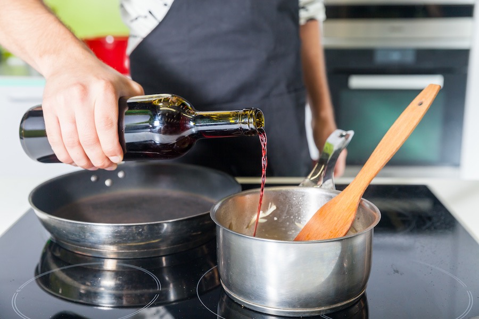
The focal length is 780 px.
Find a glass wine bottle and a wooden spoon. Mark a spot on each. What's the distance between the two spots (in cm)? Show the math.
Glass wine bottle: pixel (151, 128), depth ≈ 90.5 cm
Wooden spoon: pixel (379, 157), depth ≈ 85.3 cm
Gap across the image ≈ 25.6 cm
Depth gap = 90.5 - 85.3 = 5.2 cm
Total distance = √(gap across the image² + depth gap²) = √(25.6² + 5.2²) = 26.1 cm
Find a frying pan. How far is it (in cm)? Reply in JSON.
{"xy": [132, 208], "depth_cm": 105.4}
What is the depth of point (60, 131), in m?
0.89
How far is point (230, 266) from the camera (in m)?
0.78
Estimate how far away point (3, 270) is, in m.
0.89
